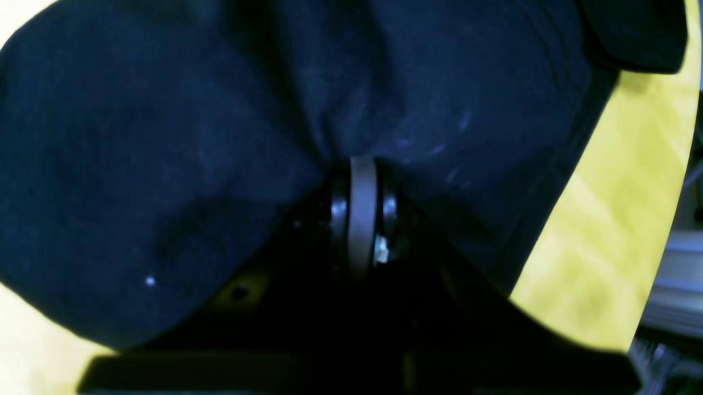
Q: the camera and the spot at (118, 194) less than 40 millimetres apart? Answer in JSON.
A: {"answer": false}
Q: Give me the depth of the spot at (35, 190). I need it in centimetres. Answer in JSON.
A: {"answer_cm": 8.2}
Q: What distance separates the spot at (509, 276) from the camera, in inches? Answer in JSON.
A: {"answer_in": 5.7}
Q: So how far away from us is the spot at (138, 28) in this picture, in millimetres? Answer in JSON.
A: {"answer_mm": 94}
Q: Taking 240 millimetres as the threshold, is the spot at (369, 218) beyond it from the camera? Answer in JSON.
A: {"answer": false}
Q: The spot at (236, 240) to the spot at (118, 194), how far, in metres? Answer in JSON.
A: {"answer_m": 0.037}
